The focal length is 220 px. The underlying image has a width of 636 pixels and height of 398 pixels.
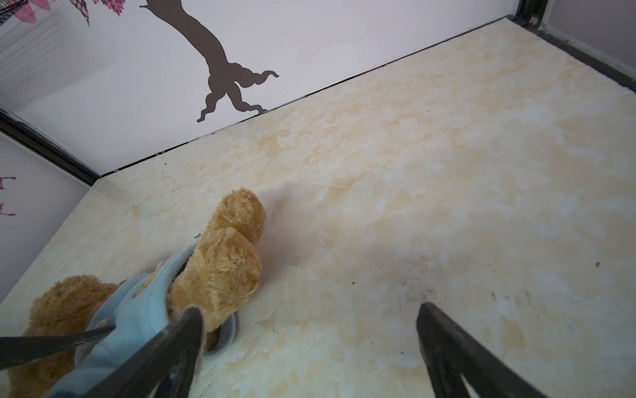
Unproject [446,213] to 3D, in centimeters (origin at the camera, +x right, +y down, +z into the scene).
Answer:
(14.7, 2.5, 23.8)

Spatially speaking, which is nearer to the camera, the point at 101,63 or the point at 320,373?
the point at 320,373

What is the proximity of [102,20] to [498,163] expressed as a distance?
0.726 metres

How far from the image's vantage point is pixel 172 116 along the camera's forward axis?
23.54 inches

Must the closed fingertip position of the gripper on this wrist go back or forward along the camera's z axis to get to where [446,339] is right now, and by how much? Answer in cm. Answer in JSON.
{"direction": "back", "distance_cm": 1.7}

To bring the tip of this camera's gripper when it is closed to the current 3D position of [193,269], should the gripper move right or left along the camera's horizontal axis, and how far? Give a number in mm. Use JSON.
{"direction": "left", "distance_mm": 96}

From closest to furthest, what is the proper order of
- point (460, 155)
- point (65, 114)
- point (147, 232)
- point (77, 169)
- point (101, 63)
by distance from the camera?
point (460, 155) → point (147, 232) → point (101, 63) → point (65, 114) → point (77, 169)

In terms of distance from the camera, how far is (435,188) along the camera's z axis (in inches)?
10.23

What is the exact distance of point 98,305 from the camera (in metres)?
0.235

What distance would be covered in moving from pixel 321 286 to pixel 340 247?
4.6cm

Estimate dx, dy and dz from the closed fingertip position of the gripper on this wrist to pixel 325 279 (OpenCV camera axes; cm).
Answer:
(1.9, 4.4, 15.3)

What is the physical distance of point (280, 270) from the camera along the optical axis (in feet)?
0.898

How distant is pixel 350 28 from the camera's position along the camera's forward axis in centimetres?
45.5

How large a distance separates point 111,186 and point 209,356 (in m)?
0.613

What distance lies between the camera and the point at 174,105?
0.577 metres

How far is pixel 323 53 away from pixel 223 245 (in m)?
0.449

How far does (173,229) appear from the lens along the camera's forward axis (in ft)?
1.331

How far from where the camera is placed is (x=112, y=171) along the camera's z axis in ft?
2.413

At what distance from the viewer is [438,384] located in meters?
0.083

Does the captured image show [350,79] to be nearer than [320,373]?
No

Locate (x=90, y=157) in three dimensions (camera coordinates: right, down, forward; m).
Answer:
(-0.684, -0.089, 0.697)

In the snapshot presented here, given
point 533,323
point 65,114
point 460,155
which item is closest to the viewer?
point 533,323

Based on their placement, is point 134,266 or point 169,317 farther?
point 134,266

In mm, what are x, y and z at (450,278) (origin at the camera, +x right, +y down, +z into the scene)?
(129, 77, 203)

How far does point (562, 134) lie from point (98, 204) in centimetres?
90.6

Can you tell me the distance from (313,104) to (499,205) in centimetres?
35.6

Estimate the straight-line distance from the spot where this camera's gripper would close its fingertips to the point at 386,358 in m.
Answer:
0.143
